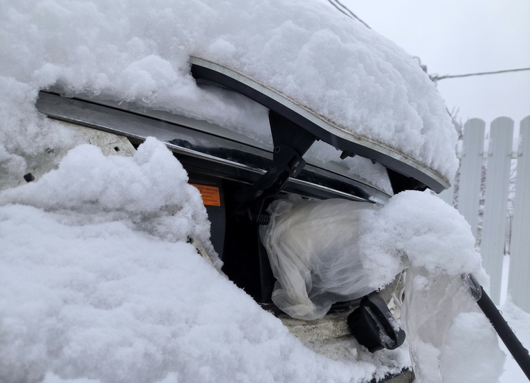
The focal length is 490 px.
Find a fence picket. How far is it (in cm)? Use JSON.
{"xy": [497, 201], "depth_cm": 252.8}
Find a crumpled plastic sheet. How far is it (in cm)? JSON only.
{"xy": [314, 254], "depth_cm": 73.4}
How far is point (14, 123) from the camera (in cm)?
52.9
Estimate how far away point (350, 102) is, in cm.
60.8
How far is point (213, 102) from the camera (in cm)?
64.7
